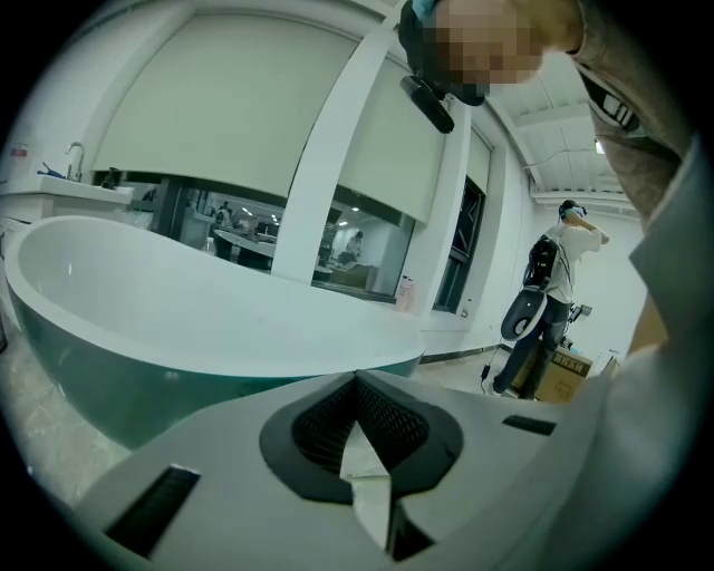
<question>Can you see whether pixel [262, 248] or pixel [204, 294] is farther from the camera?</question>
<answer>pixel [262, 248]</answer>
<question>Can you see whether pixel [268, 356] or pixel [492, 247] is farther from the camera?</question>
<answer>pixel [492, 247]</answer>
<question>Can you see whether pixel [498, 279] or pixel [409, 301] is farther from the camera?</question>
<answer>pixel [498, 279]</answer>
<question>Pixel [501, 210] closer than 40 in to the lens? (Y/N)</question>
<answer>N</answer>
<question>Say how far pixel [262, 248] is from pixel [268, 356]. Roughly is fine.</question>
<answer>about 31 in</answer>
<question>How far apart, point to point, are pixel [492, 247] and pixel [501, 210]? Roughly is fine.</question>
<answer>about 17 in</answer>
